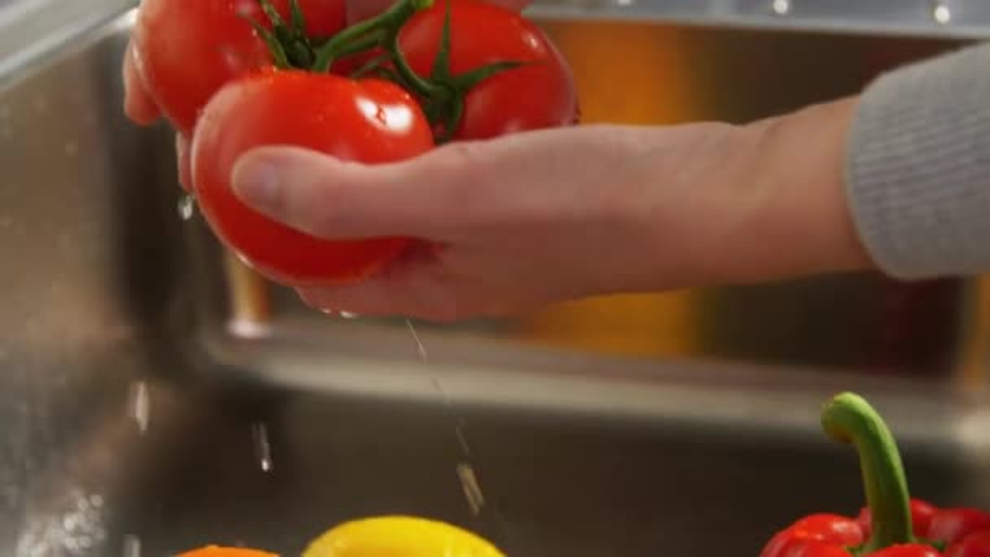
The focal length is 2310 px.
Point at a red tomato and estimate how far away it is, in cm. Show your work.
Location: (310, 127)
Opposite edges: (230, 246), (375, 80)
Apparent size = √((375 - 230)² + (246 - 80)²) = 220 px
Physical size ≈ 6.6 cm
Distance from the camera = focal length · physical size / apparent size = 2310 · 6.6 / 220 = 69.3 cm
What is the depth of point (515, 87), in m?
0.737
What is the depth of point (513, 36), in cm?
74.7
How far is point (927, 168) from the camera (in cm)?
65.2
